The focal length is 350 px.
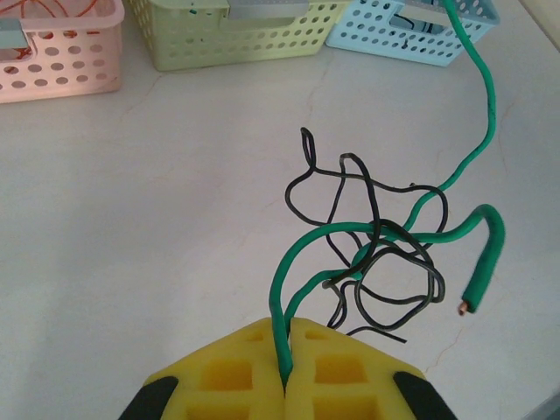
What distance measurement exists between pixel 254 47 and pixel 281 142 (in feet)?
0.338

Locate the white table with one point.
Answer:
(132,220)

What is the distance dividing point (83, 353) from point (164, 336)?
51 mm

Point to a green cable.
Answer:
(350, 229)

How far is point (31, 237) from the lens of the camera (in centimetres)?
24.3

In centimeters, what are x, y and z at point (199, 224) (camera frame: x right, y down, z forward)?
(-6.7, 1.2, 28.4)

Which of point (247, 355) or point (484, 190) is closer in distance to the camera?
point (247, 355)

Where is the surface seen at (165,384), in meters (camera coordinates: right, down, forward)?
(-0.021, 0.032, 0.062)

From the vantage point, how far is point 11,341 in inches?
8.50

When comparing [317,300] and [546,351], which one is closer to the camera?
[317,300]

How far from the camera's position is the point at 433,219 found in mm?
362

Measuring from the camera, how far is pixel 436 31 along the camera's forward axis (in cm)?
41.6

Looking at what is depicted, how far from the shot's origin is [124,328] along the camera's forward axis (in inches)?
9.34

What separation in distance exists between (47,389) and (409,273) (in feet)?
0.969

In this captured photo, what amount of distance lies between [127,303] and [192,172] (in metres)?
0.118

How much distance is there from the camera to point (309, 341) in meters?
0.078

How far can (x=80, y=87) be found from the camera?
0.286 metres

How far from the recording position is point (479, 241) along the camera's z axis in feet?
1.207

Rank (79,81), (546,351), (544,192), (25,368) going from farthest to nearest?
(544,192)
(546,351)
(79,81)
(25,368)
